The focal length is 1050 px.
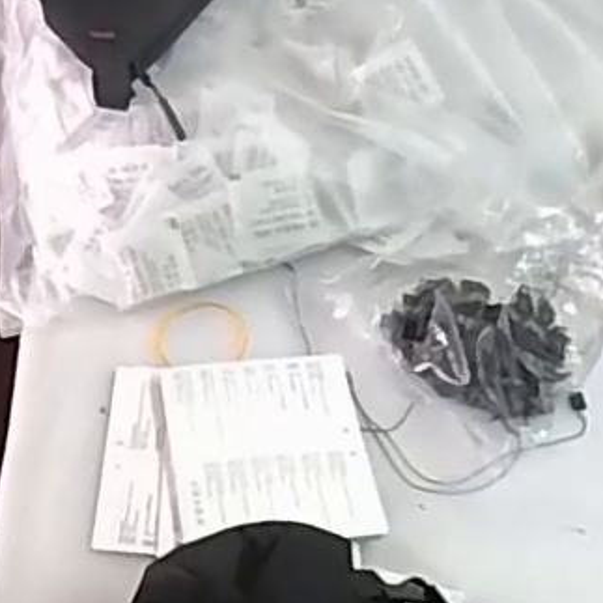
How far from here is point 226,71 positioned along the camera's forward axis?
22.20 inches

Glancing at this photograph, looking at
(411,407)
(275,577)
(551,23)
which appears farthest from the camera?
(551,23)

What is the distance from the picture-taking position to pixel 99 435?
501mm

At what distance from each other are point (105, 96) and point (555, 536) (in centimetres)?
30.4

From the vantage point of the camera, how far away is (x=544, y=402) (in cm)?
52.9

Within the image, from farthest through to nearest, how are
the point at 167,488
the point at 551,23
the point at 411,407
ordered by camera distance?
the point at 551,23, the point at 411,407, the point at 167,488

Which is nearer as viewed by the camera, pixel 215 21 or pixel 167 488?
pixel 167 488

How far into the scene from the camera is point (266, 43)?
60.2cm

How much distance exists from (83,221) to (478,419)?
222mm

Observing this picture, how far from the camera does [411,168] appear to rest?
0.562 m

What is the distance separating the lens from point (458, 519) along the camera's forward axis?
49.2cm

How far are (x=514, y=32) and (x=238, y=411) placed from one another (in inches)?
10.51

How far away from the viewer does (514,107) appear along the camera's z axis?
0.594m

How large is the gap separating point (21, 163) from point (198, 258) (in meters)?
0.120

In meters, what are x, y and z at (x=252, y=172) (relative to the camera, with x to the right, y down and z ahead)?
(-0.025, -0.065, 0.535)

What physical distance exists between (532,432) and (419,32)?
0.730 ft

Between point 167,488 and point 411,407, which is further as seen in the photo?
point 411,407

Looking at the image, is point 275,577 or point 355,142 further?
point 355,142

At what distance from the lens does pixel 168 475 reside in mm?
476

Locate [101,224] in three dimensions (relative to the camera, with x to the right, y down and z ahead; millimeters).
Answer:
(-102, -39, 535)

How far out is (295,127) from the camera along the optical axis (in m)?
0.550

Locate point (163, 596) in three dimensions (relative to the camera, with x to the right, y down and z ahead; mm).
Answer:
(-50, 107, 377)

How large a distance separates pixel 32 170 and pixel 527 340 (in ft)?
0.898
